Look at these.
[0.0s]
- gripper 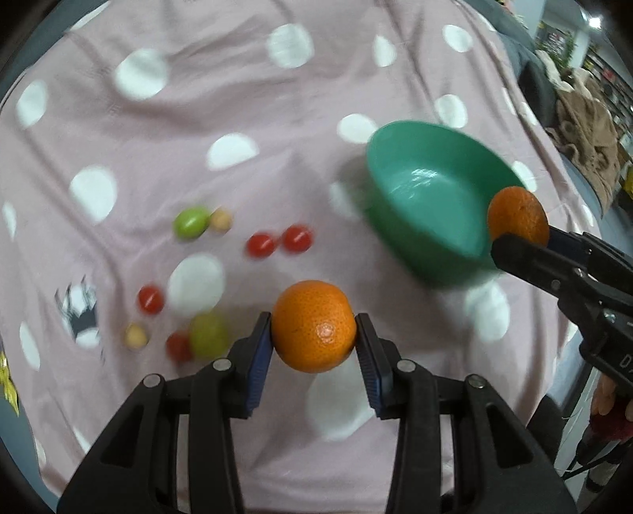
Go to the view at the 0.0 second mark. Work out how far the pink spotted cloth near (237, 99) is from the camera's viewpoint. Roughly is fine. around 10 inches
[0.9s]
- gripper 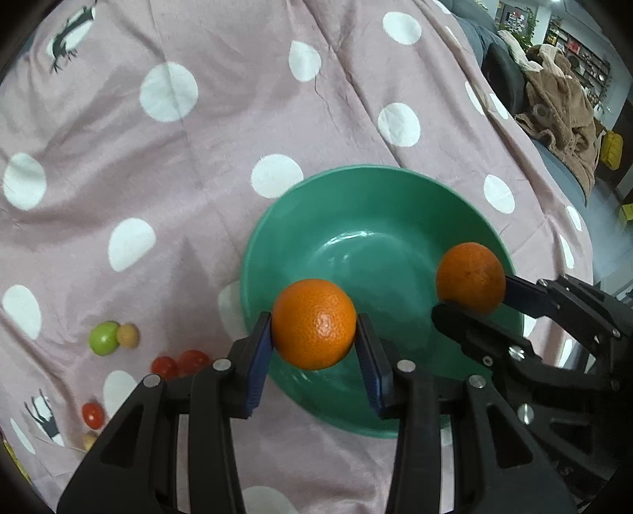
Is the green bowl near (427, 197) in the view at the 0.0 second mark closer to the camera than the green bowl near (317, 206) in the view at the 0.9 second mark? no
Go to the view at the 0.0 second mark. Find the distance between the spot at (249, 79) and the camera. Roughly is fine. around 10 inches
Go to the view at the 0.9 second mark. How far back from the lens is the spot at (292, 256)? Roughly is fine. around 8 inches
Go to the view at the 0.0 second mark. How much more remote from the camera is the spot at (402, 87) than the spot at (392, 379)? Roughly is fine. around 11 inches
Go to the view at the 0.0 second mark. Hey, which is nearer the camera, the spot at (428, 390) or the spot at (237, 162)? the spot at (428, 390)
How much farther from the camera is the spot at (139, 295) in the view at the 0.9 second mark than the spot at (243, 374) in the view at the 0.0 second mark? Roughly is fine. 5 inches
